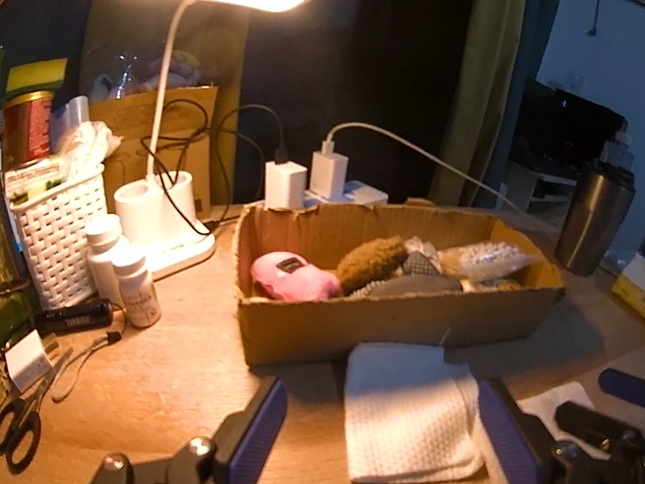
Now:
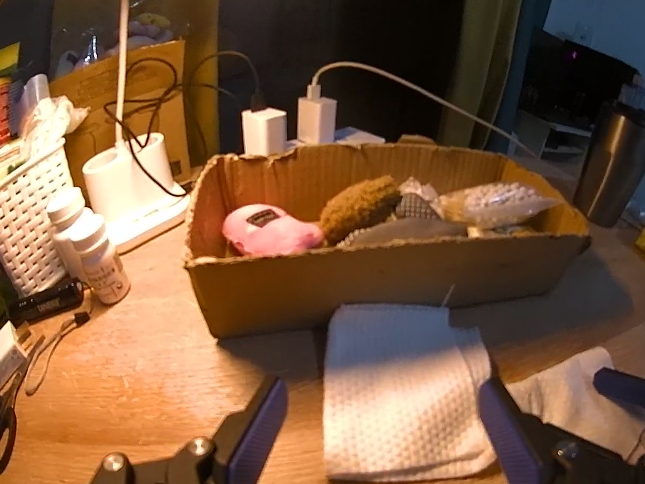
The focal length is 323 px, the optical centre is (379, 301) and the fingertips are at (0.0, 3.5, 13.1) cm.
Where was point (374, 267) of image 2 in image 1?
[387, 313]
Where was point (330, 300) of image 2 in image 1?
[351, 338]
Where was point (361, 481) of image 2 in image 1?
[378, 483]
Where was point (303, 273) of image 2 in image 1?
[331, 316]
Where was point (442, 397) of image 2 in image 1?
[441, 416]
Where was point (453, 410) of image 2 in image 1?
[450, 427]
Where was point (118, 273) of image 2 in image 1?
[153, 300]
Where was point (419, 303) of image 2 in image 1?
[420, 343]
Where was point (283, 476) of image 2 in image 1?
[310, 480]
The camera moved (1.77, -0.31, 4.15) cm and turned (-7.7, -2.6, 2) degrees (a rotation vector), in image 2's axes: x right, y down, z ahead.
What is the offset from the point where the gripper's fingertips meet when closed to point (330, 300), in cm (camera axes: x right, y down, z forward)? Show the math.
In image 1: (351, 338)
Lens distortion: small
Without the rotation = (351, 338) rotated by (7.7, 2.6, -2) degrees = (366, 295)
Disparity in x = 366 - 330 = 36 px
Pixels from centre = 366 - 379 = -13 px
Depth = (focal length × move right - pixels from centre × move ahead) / disparity = (323 × 1.77 - (-13) × 4.15) / 36 = (571.71 - (-53.95)) / 36 = 625.66 / 36 = 17.4 cm
Right of the camera = (x - centre x) × depth / focal length = (330 - 379) × 17.4 / 323 = -2.6 cm
Down from the camera = (y - centre y) × depth / focal length = (300 - 301) × 17.4 / 323 = -0.1 cm
From the fingertips = (right, down, depth) - fingertips = (-2.6, -0.1, 17.4) - (0.0, 3.5, 13.1) = (-2.6, -3.6, 4.3) cm
Between the fingers? no
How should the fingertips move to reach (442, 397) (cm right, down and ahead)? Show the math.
In image 1: (441, 416)
Lens distortion: too large to triangulate
Depth ≈ 16.0 cm
Right of the camera ≈ 3.2 cm
Down from the camera ≈ 5.0 cm
From the fingertips = (right, down, depth) - fingertips = (3.2, 5.0, 16.0) - (0.0, 3.5, 13.1) = (3.2, 1.5, 2.9) cm
Between the fingers? no
